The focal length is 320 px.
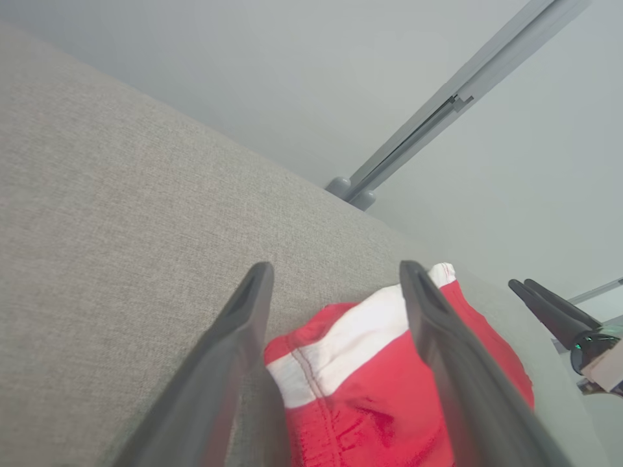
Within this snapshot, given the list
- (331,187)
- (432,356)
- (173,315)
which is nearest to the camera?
(432,356)

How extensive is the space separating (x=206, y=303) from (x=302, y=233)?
0.110 m

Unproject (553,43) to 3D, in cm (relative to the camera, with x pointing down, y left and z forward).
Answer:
(-30.2, -37.8, 46.2)

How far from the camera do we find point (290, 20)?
0.443 meters

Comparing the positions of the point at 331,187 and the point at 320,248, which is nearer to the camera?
the point at 320,248

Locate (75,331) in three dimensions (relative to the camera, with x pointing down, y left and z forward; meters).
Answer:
(0.041, 0.100, 0.140)

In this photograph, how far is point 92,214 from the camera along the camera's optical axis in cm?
17.5

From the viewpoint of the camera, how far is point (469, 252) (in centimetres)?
85.1

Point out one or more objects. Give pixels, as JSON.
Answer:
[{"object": "waistband", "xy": [363, 395]}]

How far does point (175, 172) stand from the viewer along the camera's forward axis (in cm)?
22.9

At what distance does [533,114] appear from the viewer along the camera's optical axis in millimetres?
549

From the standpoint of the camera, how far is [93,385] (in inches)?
5.18

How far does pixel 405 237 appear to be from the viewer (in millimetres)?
413

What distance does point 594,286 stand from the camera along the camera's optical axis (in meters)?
0.983

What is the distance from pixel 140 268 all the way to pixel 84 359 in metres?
0.050

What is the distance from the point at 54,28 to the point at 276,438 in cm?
56.6

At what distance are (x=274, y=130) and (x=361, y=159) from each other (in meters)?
0.173

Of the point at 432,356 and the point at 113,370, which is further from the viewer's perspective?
the point at 113,370
